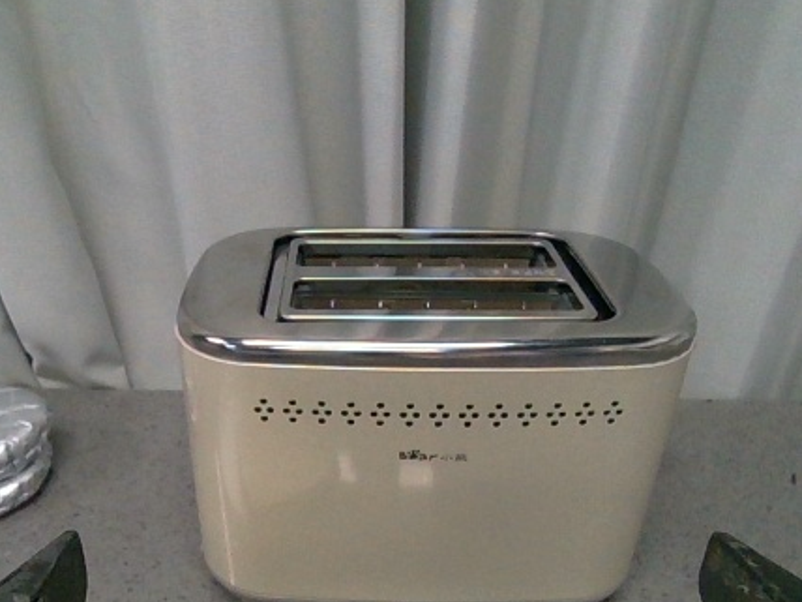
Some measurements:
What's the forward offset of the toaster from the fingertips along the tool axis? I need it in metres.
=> 0.210 meters
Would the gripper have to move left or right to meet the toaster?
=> right
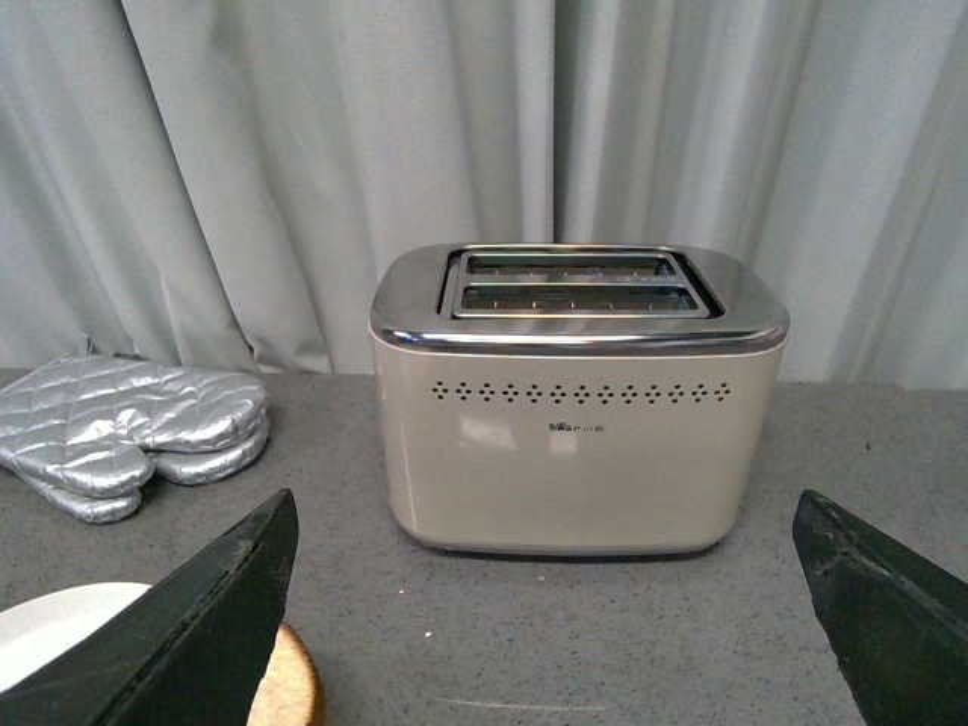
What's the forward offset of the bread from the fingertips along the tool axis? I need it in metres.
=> 0.105 meters
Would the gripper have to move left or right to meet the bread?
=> left
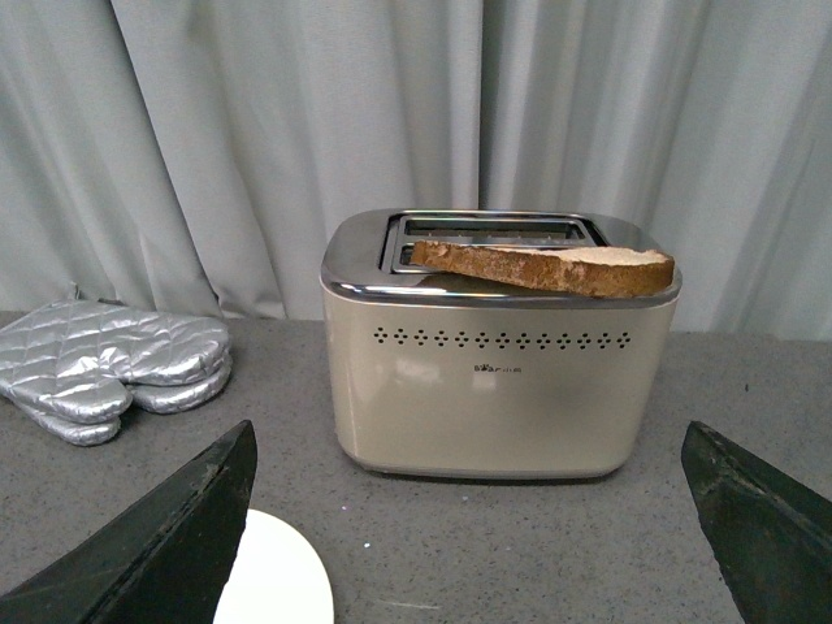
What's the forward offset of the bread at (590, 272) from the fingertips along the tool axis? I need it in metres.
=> 0.154 meters
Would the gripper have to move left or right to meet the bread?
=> right
